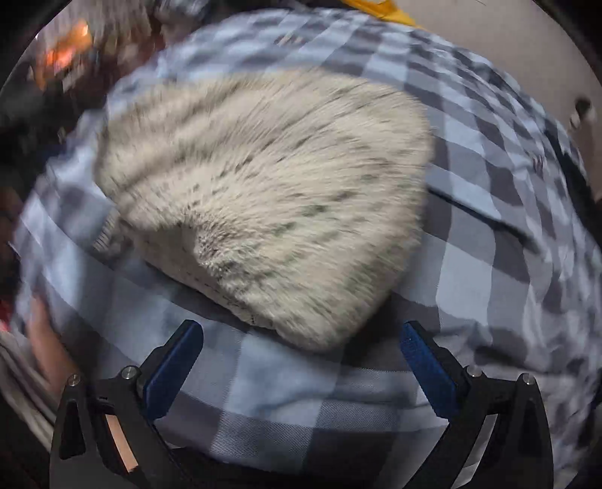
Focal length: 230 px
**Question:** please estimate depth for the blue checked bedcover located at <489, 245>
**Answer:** Estimated at 14.7 cm.

